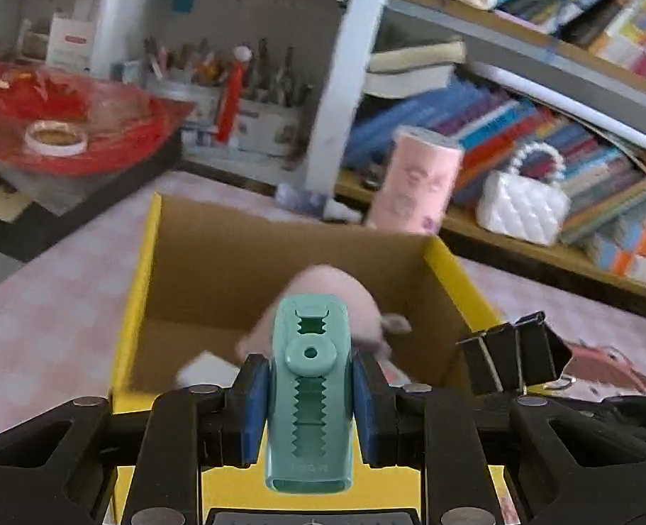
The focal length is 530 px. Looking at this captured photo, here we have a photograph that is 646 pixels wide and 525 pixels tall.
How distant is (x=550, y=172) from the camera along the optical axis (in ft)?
2.356

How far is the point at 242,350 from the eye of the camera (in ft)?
1.246

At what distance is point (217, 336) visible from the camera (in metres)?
0.441

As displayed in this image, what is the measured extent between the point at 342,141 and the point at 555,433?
0.652 m

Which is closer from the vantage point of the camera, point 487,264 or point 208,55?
point 487,264

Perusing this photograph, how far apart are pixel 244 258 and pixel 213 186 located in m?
0.335

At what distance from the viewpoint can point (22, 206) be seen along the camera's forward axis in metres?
0.505

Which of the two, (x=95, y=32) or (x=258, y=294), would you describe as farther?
(x=95, y=32)

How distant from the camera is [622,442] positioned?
0.074 m

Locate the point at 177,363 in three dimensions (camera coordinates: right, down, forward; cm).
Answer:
(-11.3, 7.9, 39.7)

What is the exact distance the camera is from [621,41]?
0.640 m

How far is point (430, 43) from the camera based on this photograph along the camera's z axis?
69.1cm

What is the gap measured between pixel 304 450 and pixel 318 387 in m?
0.016

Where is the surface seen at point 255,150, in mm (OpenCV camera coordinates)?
(-112, -186, 860)

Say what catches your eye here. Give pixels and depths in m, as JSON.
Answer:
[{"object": "teal toothed plastic clip", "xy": [310, 405], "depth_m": 0.126}]

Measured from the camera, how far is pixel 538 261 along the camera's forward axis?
73.7cm

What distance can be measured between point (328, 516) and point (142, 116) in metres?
0.706

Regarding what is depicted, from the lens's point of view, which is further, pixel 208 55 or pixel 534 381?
pixel 208 55
